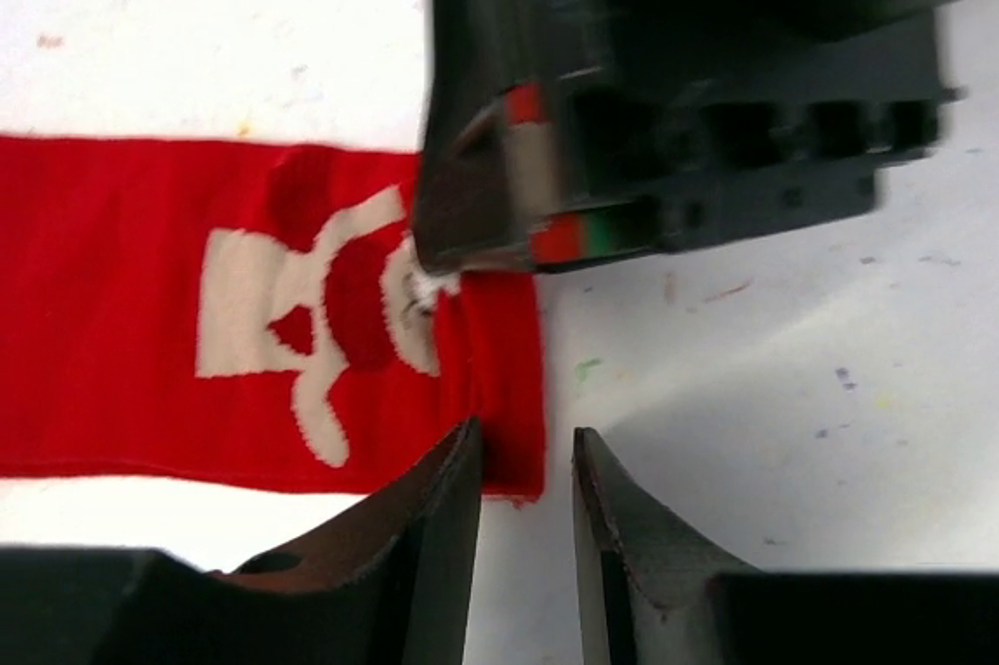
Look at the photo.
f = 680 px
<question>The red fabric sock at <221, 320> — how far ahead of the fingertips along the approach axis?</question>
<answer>Approx. 2.8 centimeters.</answer>
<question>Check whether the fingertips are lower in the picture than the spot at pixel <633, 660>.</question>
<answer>No.</answer>
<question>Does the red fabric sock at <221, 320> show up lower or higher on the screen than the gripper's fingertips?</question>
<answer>Higher.</answer>
